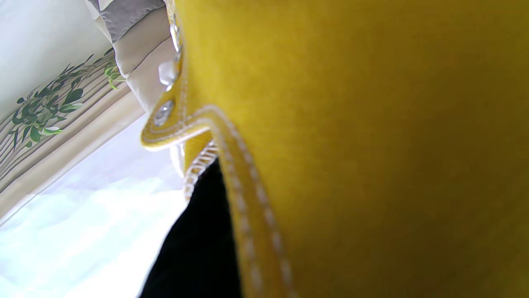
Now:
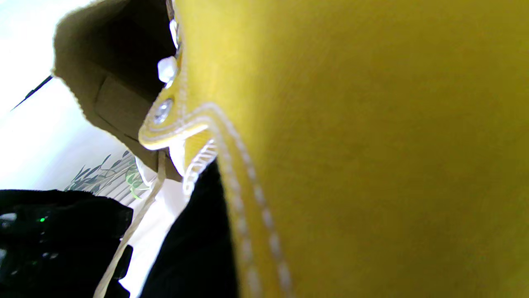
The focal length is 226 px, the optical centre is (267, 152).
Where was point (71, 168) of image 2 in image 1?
[55, 67]
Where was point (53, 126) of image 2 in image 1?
[36, 23]
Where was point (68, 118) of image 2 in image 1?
[50, 16]
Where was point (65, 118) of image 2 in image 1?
[47, 16]
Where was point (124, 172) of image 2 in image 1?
[102, 68]
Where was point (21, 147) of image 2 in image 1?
[6, 44]
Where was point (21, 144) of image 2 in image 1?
[6, 40]
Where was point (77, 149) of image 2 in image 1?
[61, 49]
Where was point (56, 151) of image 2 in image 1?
[40, 49]
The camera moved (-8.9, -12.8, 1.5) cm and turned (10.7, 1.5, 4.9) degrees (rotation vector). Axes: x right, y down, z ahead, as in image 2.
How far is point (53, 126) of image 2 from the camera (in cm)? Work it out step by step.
Same point in image 1: (36, 23)
Lens distortion: too large to triangulate
Depth by eye ≈ 74.6 cm
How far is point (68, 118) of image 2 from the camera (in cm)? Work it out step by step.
Same point in image 1: (50, 16)
Lens distortion: too large to triangulate
Depth by eye ≈ 75.3 cm
